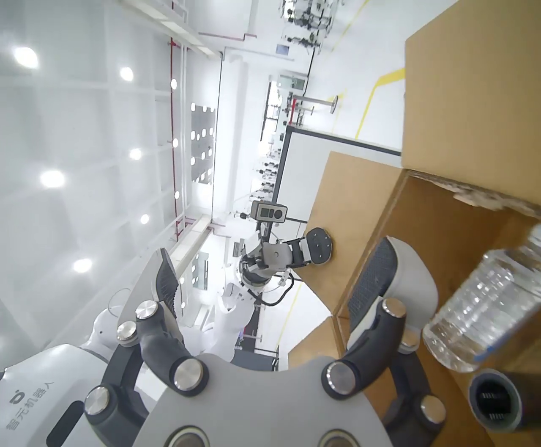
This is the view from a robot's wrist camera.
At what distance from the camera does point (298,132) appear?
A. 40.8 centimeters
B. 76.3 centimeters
B.
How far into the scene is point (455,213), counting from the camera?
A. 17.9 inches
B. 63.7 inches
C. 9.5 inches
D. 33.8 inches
C.
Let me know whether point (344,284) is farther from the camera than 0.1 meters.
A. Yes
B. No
A.
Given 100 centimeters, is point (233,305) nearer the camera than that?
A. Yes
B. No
A.
